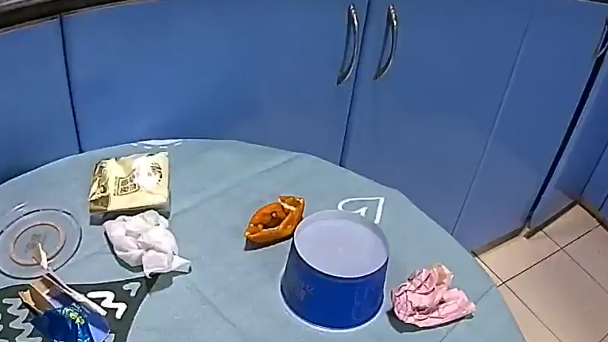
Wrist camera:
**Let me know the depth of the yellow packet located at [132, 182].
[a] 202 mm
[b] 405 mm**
b

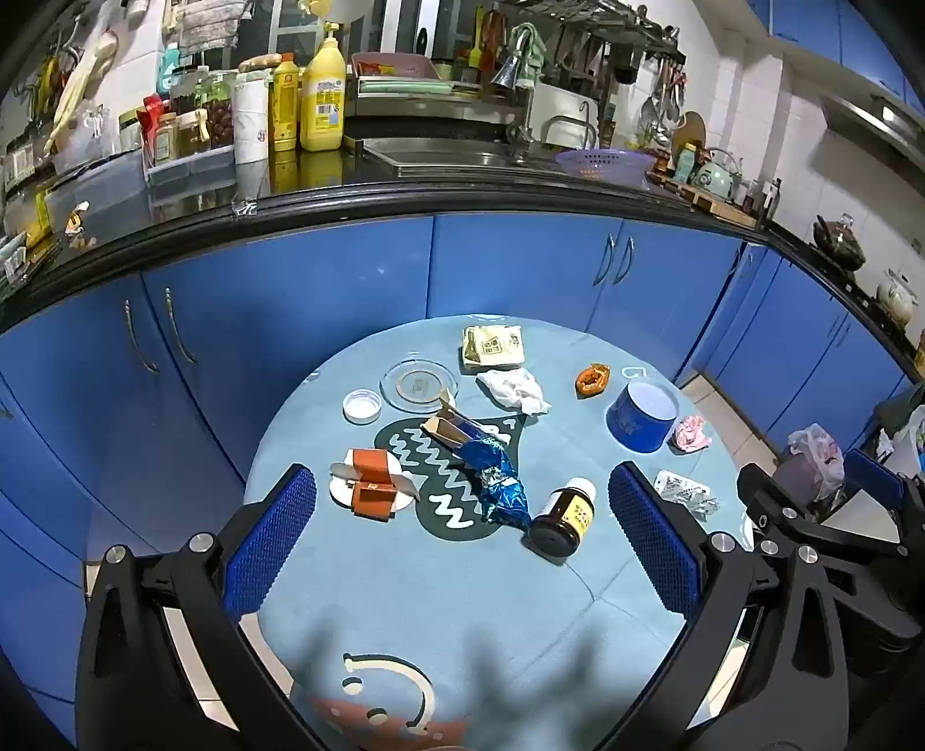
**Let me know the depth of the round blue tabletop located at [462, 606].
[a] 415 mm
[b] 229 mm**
b

